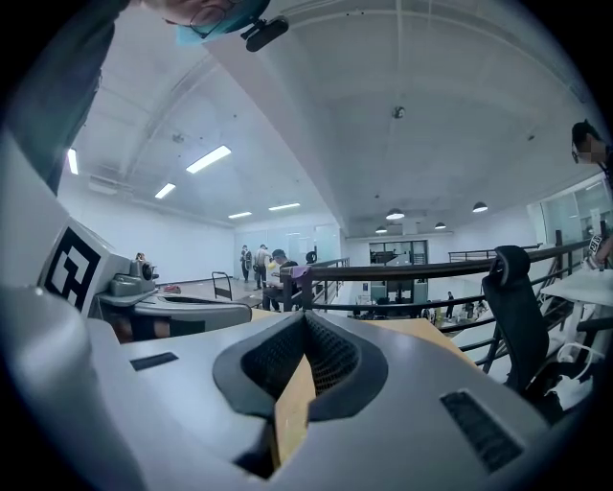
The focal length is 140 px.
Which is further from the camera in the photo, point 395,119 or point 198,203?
point 198,203

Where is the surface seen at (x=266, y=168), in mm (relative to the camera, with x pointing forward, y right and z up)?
(3604, -1093, 2006)

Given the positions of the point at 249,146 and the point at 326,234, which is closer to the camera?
the point at 249,146

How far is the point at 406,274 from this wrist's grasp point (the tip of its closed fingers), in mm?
842

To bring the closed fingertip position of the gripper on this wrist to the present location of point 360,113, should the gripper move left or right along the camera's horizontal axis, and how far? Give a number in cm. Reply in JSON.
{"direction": "right", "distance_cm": 92.9}

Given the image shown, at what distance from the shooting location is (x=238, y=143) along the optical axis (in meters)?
2.673

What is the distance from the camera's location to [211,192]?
4.321 m

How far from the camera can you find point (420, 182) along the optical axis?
11.549ft

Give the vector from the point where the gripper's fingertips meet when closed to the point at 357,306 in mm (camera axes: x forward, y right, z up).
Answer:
(706, 316, -339)

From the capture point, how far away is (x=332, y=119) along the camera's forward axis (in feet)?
6.892

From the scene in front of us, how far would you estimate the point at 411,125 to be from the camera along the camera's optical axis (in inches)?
74.34

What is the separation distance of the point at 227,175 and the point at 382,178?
447.1cm

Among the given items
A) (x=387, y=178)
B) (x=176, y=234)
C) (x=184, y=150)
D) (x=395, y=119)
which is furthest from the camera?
(x=176, y=234)

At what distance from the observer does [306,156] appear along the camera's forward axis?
1532 millimetres

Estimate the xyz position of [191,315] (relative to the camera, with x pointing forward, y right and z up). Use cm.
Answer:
(8.8, -9.1, -5.8)

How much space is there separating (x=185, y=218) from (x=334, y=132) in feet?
19.529

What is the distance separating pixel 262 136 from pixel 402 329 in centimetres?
358.2

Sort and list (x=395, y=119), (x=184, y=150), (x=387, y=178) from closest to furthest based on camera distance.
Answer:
(x=395, y=119), (x=184, y=150), (x=387, y=178)

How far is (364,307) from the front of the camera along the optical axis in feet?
2.602

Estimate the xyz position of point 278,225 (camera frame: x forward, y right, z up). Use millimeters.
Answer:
(5922, -1199, 680)

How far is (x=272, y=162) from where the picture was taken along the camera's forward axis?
11.168 ft

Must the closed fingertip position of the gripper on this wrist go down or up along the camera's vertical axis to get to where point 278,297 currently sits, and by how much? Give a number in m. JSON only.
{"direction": "down", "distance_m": 0.835}

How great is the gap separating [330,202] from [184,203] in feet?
18.344

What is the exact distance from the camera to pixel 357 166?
10.740 feet

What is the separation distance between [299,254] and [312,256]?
324.9cm

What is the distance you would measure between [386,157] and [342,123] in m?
1.407
